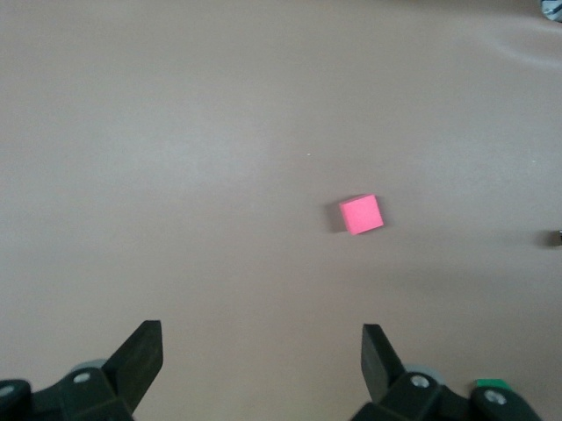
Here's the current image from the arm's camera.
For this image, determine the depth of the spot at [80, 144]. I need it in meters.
0.698 m.
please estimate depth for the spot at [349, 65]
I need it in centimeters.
65.4 cm.
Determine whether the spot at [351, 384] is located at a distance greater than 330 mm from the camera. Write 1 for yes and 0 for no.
1
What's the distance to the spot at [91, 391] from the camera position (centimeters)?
9.9 cm.
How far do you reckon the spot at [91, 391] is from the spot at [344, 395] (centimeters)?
72.0 cm.
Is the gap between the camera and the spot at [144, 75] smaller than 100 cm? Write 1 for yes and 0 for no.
1
